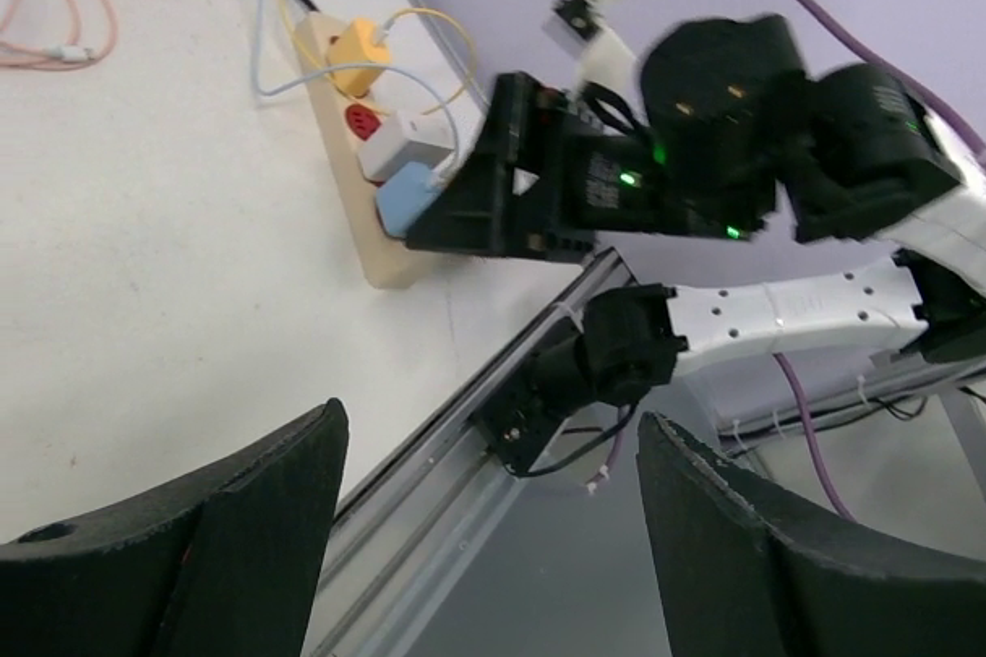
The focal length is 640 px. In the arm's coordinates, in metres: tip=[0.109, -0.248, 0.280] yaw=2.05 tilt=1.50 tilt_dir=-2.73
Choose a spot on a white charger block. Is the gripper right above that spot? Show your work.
White charger block: at (409, 138)
Going straight down, the gripper lands at: (115, 596)
Gap right in the picture ≈ 0.064 m
Gap up in the picture ≈ 0.323 m
Picture right, in the arm's axes = (cos(yaw), sin(yaw)) = (cos(2.05), sin(2.05)) = (-0.461, 0.887)
Picture up, in the arm's axes = (-sin(yaw), cos(yaw)) = (-0.887, -0.461)
Move = gap right × picture right + gap up × picture up = 0.064 × (-0.461, 0.887) + 0.323 × (-0.887, -0.461) = (-0.316, -0.092) m
Target = tip + move = (0.109, -0.248) + (-0.316, -0.092) = (-0.207, -0.340) m
Distance to move = √((-0.316)² + (-0.092)²) = 0.329 m
Lined up (within 0.02 m)? 0.329 ≥ 0.02, so no
